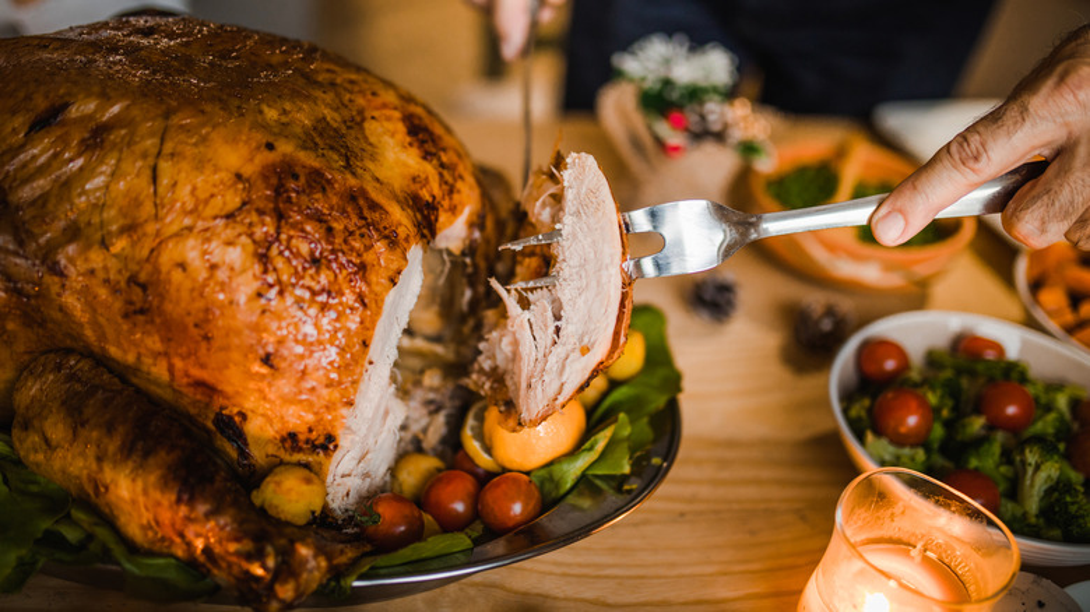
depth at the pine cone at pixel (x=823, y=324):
588 millimetres
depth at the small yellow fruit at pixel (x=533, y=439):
419 millimetres
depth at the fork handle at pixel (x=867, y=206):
395 millimetres
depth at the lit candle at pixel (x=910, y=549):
375 millimetres
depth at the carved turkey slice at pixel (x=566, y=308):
384 millimetres
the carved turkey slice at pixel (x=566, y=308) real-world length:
120 millimetres
